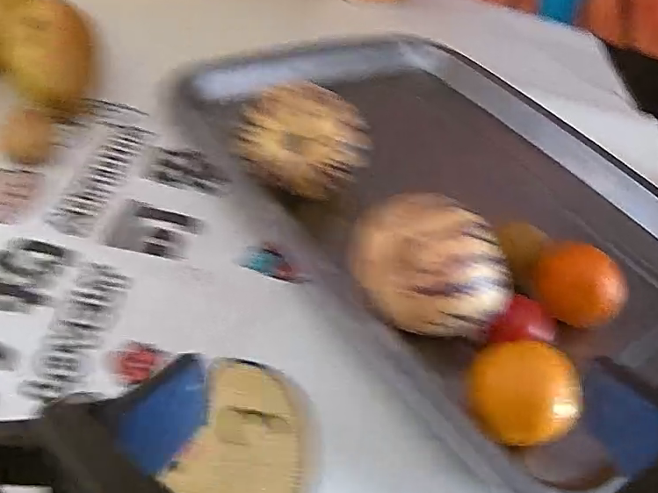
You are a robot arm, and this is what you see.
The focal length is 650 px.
estimated depth of the metal tray at pixel [449, 130]: 37.1 cm.
estimated depth of the striped yellow-purple melon at pixel [430, 264]: 21.4 cm.
range the metal tray at pixel [449, 130] to the striped yellow-purple melon at pixel [430, 264]: 17.0 cm.
the striped yellow-purple melon at pixel [430, 264] - width: 5.6 cm.
